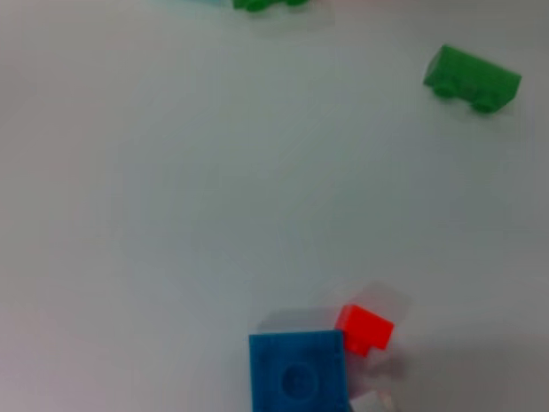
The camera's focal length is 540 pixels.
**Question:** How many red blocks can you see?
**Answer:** Just one.

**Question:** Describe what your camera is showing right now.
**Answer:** A few small, brightly coloured toy-like blocks and a blue square piece with a round feature lie spread out on a pale, plain surface.

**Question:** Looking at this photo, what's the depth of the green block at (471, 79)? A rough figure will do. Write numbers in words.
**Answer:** twenty centimetres

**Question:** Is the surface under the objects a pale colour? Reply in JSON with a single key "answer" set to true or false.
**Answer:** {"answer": true}

